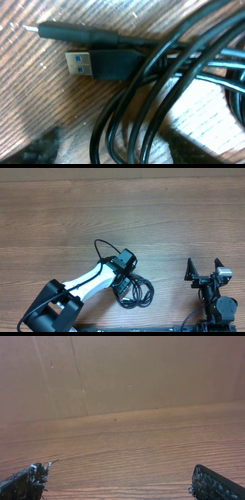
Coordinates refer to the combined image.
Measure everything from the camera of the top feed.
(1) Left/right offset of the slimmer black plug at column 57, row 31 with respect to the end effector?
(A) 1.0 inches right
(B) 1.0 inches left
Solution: (B)
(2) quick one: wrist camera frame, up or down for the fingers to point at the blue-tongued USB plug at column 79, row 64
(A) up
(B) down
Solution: (A)
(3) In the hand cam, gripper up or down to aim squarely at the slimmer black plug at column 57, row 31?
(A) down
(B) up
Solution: (B)
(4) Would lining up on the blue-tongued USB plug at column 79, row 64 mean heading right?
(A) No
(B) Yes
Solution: (A)
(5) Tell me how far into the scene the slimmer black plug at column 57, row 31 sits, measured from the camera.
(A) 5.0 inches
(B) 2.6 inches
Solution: (B)
